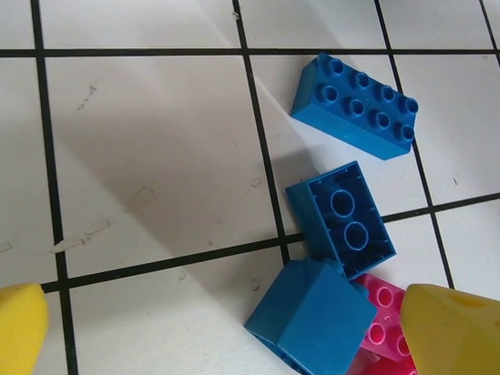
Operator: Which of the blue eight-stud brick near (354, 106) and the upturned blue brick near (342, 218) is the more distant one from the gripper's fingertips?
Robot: The blue eight-stud brick
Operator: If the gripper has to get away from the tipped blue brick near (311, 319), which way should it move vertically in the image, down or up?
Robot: Up
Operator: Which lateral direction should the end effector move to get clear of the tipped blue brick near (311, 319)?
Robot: Left
